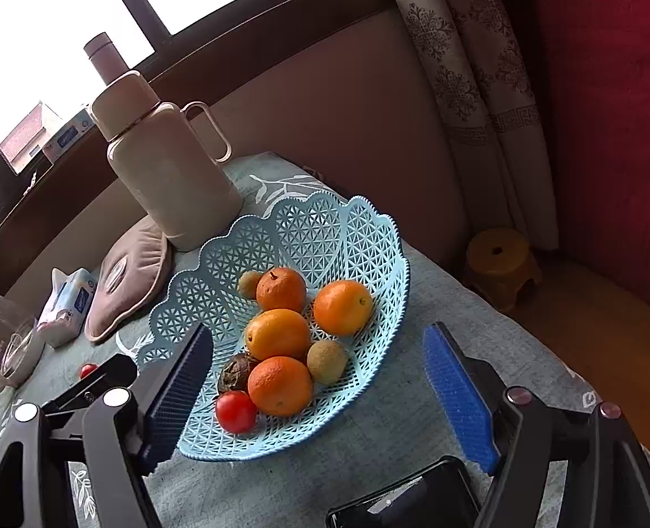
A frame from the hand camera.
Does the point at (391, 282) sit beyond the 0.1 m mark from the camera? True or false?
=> true
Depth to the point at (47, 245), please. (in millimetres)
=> Seen from the camera, the point at (47, 245) lies at a depth of 553 mm.
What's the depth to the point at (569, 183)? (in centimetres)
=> From where the picture was taken, the point at (569, 183) is about 75.9 cm away.
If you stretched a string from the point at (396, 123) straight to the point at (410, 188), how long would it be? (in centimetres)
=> Measured in 3D, the distance from the point at (396, 123) to the point at (410, 188) is 18.8 cm.
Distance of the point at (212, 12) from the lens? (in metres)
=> From where the picture was taken, the point at (212, 12) is about 0.589 m away.
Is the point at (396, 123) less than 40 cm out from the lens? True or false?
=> false
